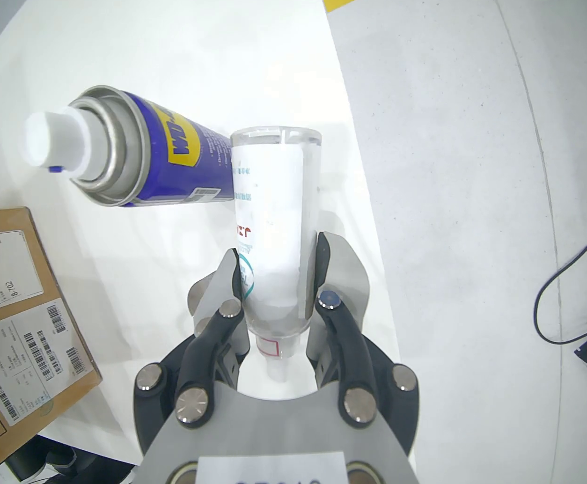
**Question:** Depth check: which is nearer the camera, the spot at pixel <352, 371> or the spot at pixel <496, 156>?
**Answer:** spot at pixel <352, 371>

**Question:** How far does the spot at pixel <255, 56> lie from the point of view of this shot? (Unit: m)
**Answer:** 0.139

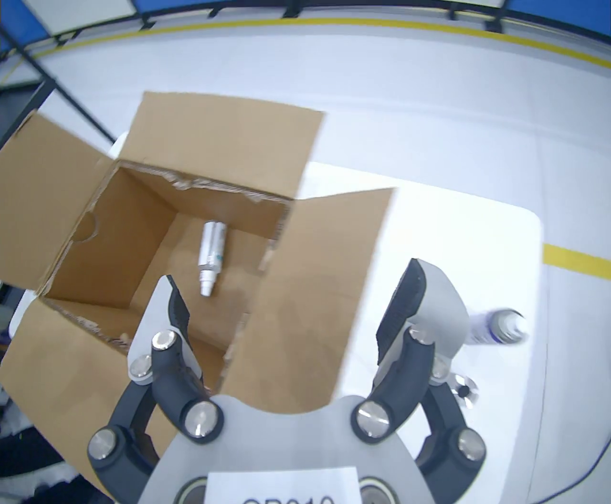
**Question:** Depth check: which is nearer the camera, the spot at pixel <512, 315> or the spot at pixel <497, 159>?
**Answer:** spot at pixel <512, 315>

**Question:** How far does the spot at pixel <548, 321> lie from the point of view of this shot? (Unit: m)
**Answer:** 0.813

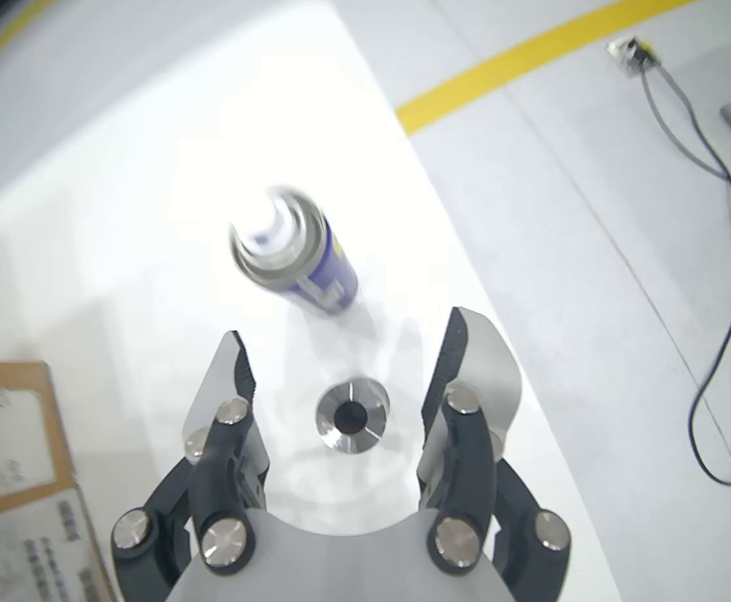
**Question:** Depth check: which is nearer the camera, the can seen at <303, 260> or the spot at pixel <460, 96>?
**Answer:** can seen at <303, 260>

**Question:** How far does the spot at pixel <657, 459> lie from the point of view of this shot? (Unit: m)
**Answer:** 0.645

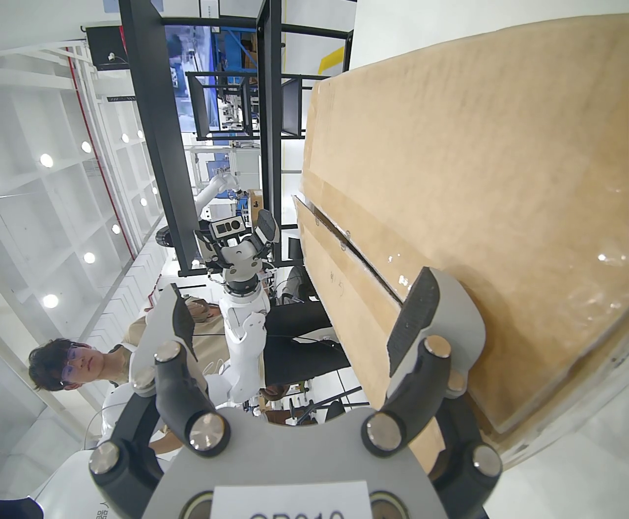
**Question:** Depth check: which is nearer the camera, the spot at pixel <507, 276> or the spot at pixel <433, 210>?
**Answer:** spot at pixel <507, 276>

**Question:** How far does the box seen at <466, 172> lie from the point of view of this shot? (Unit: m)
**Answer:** 0.081

